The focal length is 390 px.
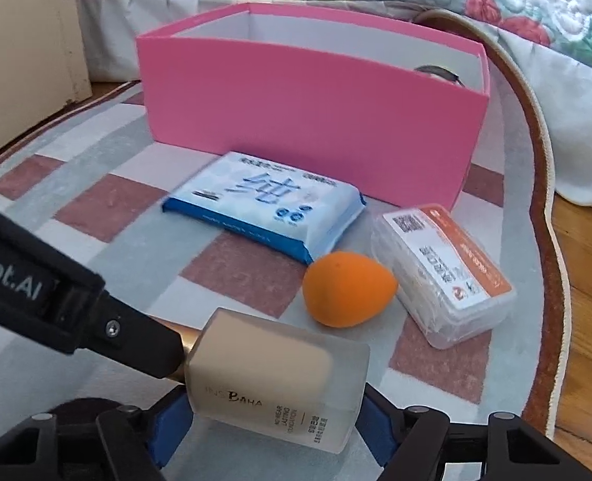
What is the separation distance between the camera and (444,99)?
0.740 ft

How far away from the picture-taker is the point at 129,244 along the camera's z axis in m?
0.24

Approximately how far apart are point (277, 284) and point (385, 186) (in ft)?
0.39

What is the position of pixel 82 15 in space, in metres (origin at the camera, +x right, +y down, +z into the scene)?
(-0.305, -0.354, 0.452)

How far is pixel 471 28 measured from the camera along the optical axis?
359 mm

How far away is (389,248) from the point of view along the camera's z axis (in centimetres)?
22.6

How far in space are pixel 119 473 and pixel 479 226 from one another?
300 millimetres

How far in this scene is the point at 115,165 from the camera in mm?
320

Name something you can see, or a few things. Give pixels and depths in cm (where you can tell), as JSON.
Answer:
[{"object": "pink box", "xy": [312, 96], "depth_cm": 26.5}, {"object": "wipes", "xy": [265, 201], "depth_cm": 25.1}, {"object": "orange sponge", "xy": [348, 288], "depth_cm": 19.0}, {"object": "clear case", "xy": [442, 275]}]

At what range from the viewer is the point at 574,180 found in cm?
34.6

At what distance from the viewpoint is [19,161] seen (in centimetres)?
33.5

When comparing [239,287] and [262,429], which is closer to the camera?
[262,429]

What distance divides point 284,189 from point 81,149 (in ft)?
0.75

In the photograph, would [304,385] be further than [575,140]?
No

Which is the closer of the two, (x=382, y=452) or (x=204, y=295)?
(x=382, y=452)

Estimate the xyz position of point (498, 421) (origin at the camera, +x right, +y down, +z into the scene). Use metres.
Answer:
(0.050, 0.041, 0.078)

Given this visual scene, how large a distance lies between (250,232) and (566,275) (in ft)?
0.81

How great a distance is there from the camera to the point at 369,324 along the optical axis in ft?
0.69
